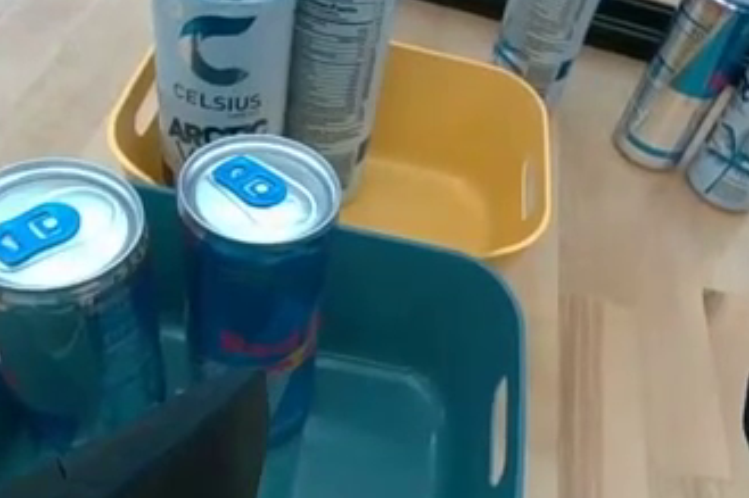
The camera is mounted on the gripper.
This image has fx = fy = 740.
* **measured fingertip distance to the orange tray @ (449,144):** 36cm
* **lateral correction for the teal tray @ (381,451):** Left 4cm
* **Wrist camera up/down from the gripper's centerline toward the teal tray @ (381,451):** Down
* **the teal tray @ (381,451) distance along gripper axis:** 19cm
